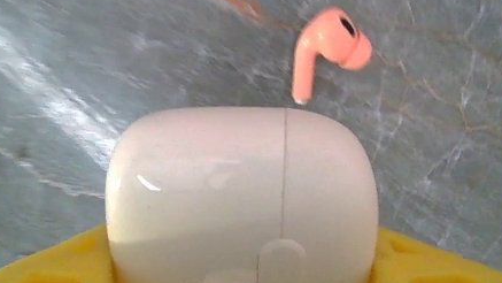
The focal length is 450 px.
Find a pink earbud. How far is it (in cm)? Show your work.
Pixel: (331, 50)
Endpoints: (292, 69), (358, 29)
Size in the image = sqrt((358 - 292)^2 + (69 - 29)^2) = 77 px
Physical size ≈ 2.5 cm
Depth = focal length * physical size / size in the image = 450 * 2.5 / 77 = 14.6 cm
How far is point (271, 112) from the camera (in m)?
0.076
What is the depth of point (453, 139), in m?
0.155
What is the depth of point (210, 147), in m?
0.070
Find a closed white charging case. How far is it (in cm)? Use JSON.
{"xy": [242, 228], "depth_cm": 6.8}
